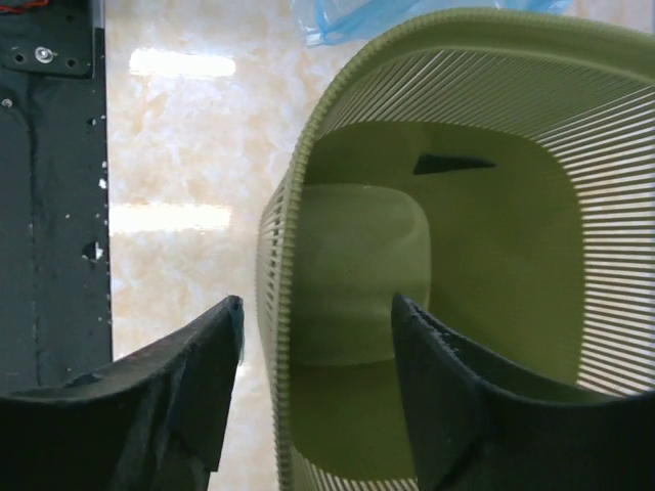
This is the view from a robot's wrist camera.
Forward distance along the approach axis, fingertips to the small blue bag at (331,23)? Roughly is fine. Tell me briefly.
39 cm more.

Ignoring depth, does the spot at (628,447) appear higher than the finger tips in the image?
No.

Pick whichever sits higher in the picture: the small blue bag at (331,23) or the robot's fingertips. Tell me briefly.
In the picture, the small blue bag at (331,23) appears higher than the robot's fingertips.

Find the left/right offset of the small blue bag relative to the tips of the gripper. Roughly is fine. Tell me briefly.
About 1 cm right, I think.

